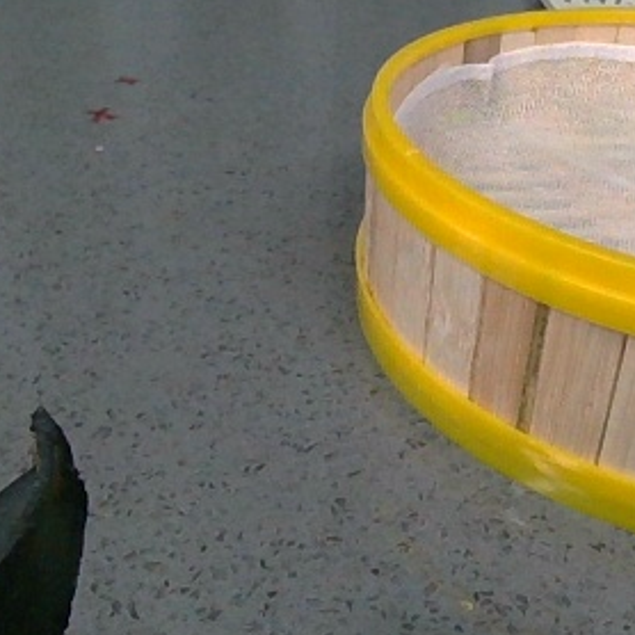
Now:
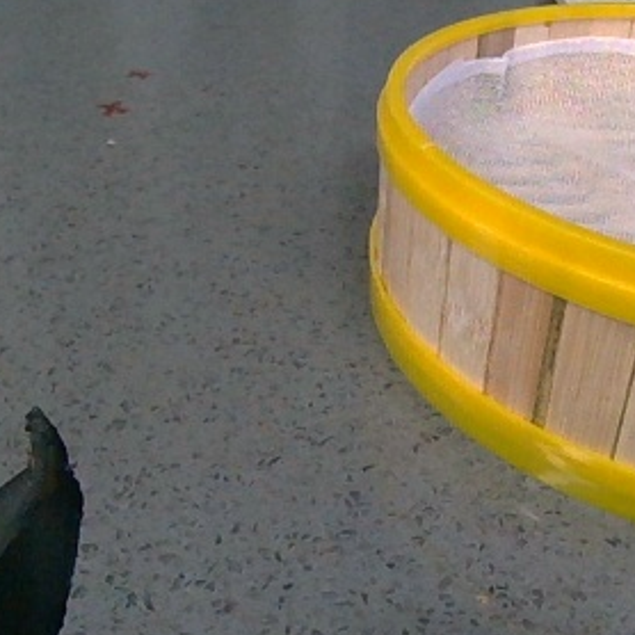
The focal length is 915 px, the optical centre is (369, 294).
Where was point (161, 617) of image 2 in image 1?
[145, 626]
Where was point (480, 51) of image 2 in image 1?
[467, 57]
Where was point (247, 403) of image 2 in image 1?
[233, 409]
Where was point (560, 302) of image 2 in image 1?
[543, 308]
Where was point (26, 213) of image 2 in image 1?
[13, 220]
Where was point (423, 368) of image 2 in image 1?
[409, 374]
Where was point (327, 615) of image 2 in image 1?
[312, 622]
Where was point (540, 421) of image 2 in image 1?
[524, 427]
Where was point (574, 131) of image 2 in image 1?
[561, 136]
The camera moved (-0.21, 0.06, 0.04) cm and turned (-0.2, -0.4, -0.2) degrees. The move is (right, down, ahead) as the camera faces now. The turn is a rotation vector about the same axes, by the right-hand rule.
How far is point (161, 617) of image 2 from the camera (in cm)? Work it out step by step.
In image 1: (145, 626)
Lens distortion: small
Without the rotation = (145, 626) rotated by (0.2, 0.4, 0.2) degrees = (151, 621)
Disparity in x = 151 - 161 = -10 px
Pixels from centre = 151 - 369 = -218 px
Depth = (focal length * move right - pixels from centre * move ahead) / disparity = (915 * (-0.21) - (-218) * 0.04) / (-10) = (-192.15 - (-8.72)) / (-10) = -183.43 / (-10) = 18.3 cm
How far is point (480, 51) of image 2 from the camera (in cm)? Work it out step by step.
In image 1: (467, 57)
Lens distortion: small
Without the rotation = (467, 57) rotated by (0.2, 0.4, 0.2) degrees = (474, 54)
Disparity in x = 474 - 480 = -6 px, too small to triangulate
Depth: about 32.9 cm
